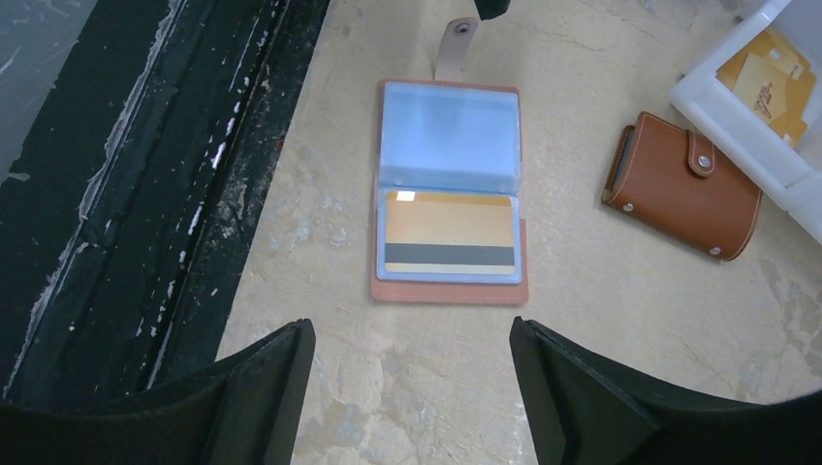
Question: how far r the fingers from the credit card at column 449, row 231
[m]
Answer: around 0.140 m

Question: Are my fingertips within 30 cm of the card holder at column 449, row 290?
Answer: yep

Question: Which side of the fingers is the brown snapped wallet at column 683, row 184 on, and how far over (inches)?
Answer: right 7.7 in

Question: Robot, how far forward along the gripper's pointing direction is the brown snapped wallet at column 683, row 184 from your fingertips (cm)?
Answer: around 16.0 cm

